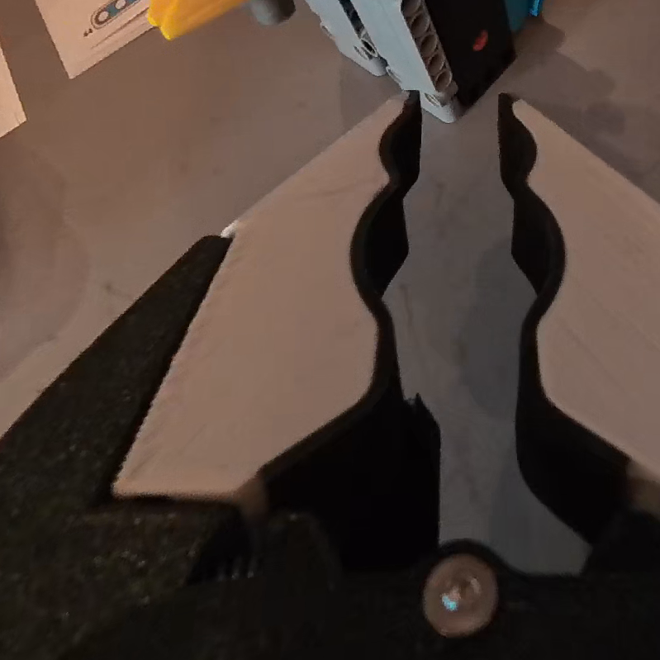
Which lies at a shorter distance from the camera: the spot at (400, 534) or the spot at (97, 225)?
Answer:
The spot at (400, 534).
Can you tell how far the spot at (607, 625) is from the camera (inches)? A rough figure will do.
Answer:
2 inches.
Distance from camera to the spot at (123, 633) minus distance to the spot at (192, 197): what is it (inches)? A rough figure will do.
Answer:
-6 inches.
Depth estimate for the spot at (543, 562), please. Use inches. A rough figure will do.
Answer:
6 inches.
